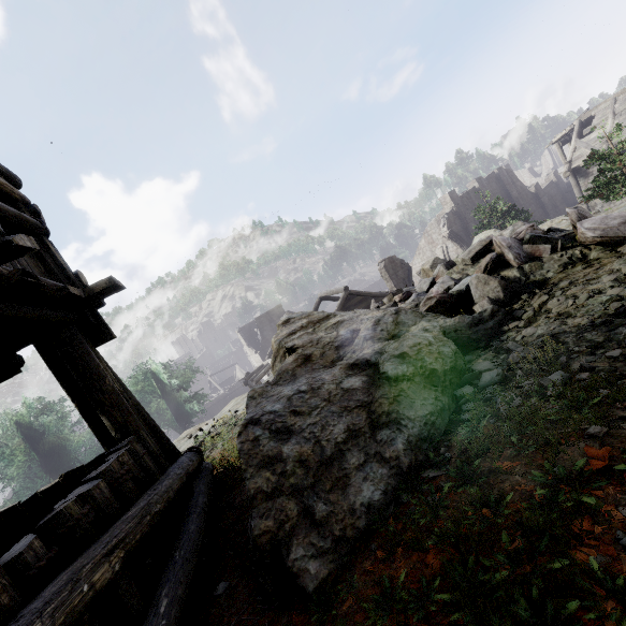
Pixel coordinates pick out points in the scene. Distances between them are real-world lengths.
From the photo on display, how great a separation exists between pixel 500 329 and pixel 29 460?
35.7 meters

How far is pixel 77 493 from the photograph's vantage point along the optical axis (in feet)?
7.69

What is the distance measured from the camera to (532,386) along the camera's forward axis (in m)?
2.63

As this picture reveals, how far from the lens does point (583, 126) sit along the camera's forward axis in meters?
28.2

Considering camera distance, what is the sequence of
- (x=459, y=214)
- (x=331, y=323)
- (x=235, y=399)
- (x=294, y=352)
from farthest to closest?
(x=459, y=214) → (x=235, y=399) → (x=331, y=323) → (x=294, y=352)

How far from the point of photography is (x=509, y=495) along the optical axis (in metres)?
1.83

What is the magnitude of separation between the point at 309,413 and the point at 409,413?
844mm

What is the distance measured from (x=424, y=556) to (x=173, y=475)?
249 centimetres

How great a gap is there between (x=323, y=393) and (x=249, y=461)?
0.92 metres

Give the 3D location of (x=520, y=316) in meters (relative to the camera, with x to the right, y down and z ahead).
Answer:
(2.49, 0.04, 4.14)

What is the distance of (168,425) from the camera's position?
1315 inches

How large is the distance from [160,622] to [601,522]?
240cm

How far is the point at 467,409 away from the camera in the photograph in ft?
9.42

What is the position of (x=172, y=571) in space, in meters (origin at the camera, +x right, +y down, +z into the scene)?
(-1.00, 1.84, 2.43)

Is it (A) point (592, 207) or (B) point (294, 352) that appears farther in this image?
(A) point (592, 207)

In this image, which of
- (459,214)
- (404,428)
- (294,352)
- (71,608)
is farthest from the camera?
(459,214)

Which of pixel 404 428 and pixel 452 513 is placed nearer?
pixel 452 513

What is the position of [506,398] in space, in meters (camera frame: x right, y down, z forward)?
(1.49, 0.67, 2.65)

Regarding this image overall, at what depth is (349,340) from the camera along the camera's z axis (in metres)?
4.38

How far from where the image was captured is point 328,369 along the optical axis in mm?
3772

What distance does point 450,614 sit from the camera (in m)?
1.48

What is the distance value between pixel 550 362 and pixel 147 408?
1417 inches
